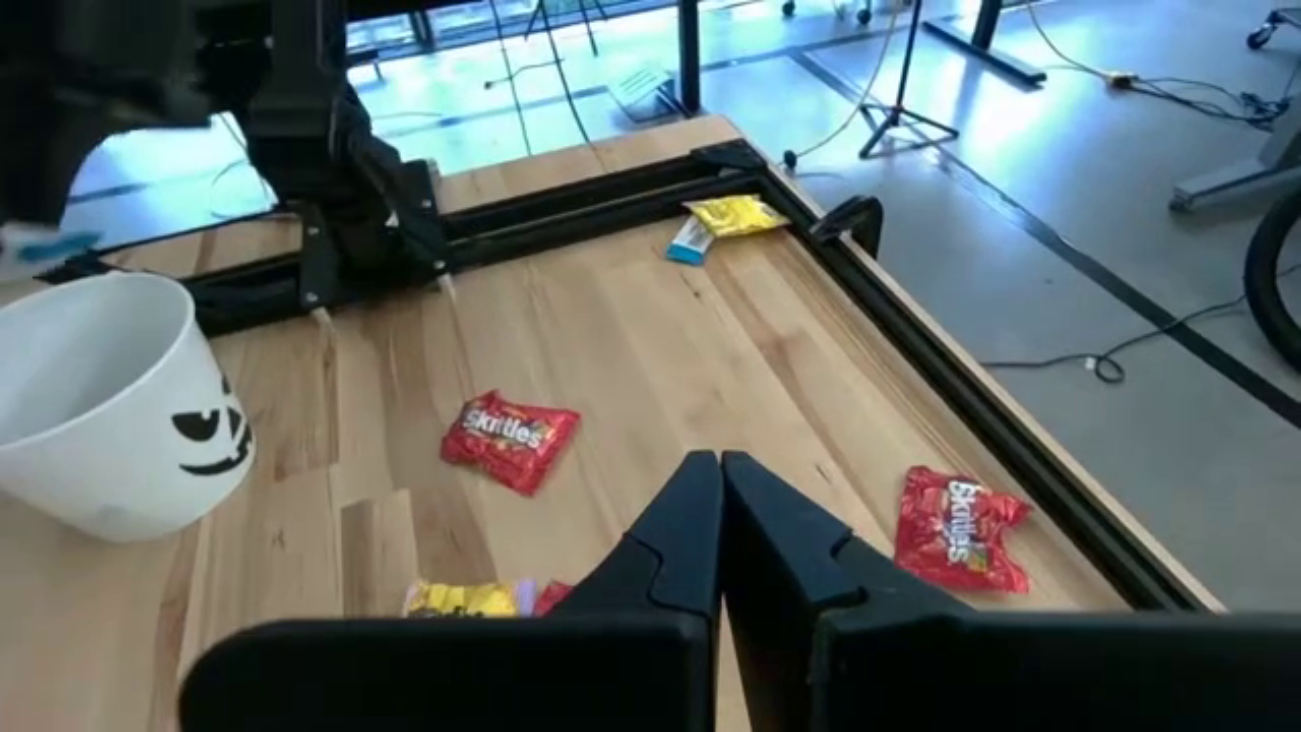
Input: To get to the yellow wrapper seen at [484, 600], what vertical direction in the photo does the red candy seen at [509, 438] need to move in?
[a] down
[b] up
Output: [a] down
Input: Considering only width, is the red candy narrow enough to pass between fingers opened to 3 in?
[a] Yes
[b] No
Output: [a] Yes
